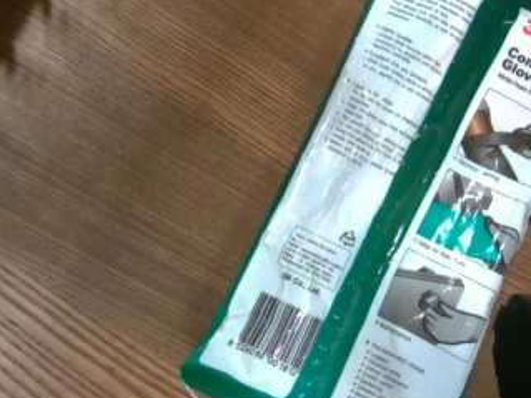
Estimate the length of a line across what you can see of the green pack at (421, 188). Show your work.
Real size ≈ 12.2 cm
Edges: (308, 132), (522, 239)
Size in the image = √((522 − 308)² + (239 − 132)²) = 239 px
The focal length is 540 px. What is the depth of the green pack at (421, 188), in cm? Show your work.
Depth = focal length × real size / size in the image = 540 × 12.2 / 239 = 27.6 cm
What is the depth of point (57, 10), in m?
0.290
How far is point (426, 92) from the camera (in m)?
0.280
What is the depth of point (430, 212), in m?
0.280
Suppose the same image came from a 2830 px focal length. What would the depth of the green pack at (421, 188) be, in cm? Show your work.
Depth = focal length × real size / size in the image = 2830 × 12.2 / 239 = 144.5 cm
